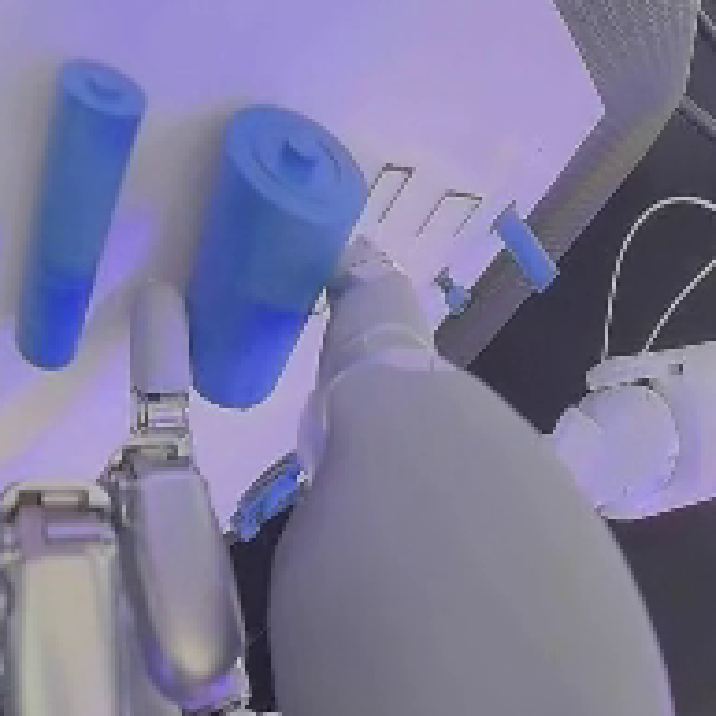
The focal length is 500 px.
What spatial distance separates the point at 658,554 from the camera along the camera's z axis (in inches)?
37.65

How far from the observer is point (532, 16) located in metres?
0.179

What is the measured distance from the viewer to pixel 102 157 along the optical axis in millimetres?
70

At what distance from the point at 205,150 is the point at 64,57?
4.3cm

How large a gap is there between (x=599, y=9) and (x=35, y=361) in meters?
0.267

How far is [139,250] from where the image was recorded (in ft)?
0.383

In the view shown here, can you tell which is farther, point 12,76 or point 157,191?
point 157,191

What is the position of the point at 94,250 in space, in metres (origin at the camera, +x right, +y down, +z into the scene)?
(-0.047, -0.017, 0.082)

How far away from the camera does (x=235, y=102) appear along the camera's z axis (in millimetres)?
109

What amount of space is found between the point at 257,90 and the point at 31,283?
2.47 inches

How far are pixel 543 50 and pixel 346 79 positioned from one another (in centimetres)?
12.4

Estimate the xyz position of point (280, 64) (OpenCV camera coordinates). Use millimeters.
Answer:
(-17, -56, 111)

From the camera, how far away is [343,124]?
14.4 cm

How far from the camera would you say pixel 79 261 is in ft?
0.263

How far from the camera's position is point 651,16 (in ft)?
0.894

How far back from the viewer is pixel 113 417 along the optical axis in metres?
0.156

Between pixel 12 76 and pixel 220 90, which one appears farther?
pixel 220 90

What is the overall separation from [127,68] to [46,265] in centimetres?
3.4

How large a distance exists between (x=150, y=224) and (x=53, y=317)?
3.6 centimetres

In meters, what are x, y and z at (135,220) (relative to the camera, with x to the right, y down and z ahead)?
(-0.052, -0.027, 0.109)
